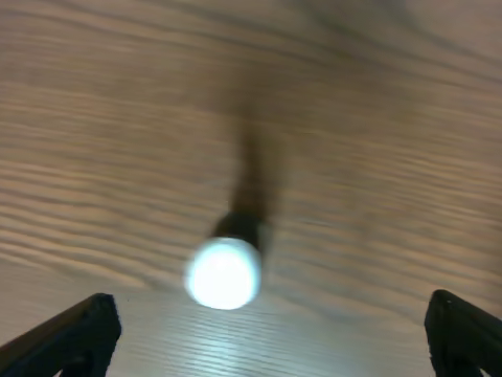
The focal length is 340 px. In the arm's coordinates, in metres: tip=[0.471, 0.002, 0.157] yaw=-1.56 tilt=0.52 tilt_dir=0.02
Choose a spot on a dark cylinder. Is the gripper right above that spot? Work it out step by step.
Dark cylinder: at (225, 269)
Spot straight below the gripper: (263, 271)
Offset right in the picture ≈ -0.017 m
Offset up in the picture ≈ 0.003 m
Picture right, in the arm's axes = (cos(yaw), sin(yaw)) = (cos(-1.56), sin(-1.56)) = (0.011, -1.000)
Picture up, in the arm's axes = (-sin(yaw), cos(yaw)) = (1.000, 0.011)
Move = offset right × picture right + offset up × picture up = -0.017 × (0.011, -1.000) + 0.003 × (1.000, 0.011) = (0.003, 0.017) m
New position = tip + move = (0.471, 0.002) + (0.003, 0.017) = (0.474, 0.019) m
Length of the move = √(0.003² + 0.017²) = 0.017 m
Lined up (within 0.02 m)? 0.017 < 0.02, so yes
